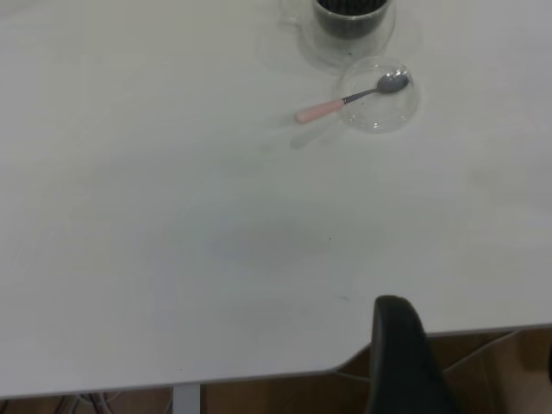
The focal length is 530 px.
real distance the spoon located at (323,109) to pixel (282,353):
236 millimeters
